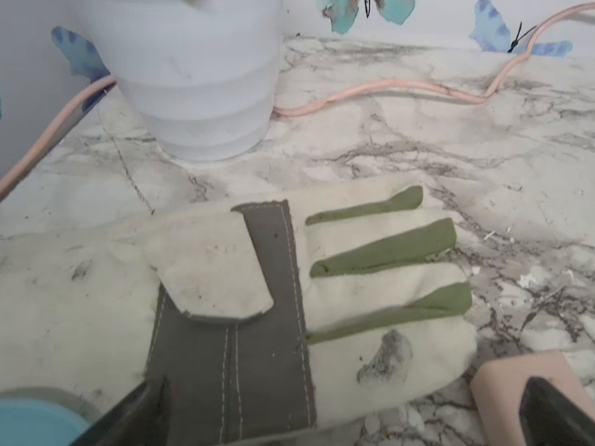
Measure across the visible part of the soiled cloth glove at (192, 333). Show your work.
Real size ≈ 12.3 cm
Edges: (170, 214), (213, 444)
Apparent size = √((213 − 170)² + (444 − 214)²) = 234 px
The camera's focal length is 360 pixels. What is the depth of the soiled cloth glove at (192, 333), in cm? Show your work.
Depth = focal length × real size ÷ apparent size = 360 × 12.3 ÷ 234 = 18.9 cm
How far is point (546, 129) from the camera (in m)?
0.321
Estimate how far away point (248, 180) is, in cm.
26.1
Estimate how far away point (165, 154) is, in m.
0.275
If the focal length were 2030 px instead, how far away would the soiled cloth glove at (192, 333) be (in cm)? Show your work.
Depth = focal length × real size ÷ apparent size = 2030 × 12.3 ÷ 234 = 106.7 cm
